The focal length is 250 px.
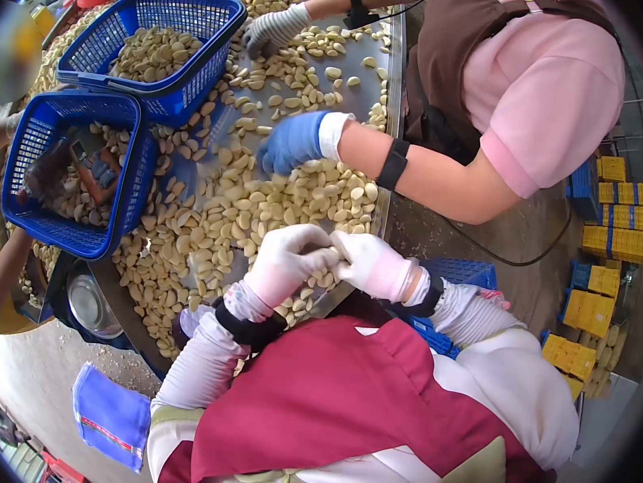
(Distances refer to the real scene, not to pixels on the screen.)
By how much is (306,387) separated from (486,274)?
108.0 centimetres

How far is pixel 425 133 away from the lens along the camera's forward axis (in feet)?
1.302

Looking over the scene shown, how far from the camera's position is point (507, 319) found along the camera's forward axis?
10.38 inches

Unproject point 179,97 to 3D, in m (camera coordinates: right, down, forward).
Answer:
(-0.207, -0.212, 0.270)

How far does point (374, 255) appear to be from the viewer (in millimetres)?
304

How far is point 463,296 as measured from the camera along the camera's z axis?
0.293 meters

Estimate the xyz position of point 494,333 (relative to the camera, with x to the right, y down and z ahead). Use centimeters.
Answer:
(24.4, 12.7, 26.4)

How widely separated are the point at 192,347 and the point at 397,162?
13.76 inches

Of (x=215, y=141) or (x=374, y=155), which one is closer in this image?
(x=374, y=155)

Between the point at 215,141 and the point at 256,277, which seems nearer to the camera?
the point at 256,277

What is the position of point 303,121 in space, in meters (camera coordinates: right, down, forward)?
(-0.023, -0.166, 0.311)

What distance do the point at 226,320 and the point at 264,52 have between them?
50.0cm

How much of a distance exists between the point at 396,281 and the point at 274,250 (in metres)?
0.157

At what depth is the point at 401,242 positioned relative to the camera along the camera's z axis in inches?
55.09

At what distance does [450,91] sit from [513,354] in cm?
32.1

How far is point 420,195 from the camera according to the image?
0.282 metres

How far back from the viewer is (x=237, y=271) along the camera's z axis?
440mm

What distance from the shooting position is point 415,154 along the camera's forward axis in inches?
10.35

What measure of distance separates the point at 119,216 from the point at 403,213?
1.343 metres

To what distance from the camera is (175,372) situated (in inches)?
9.90
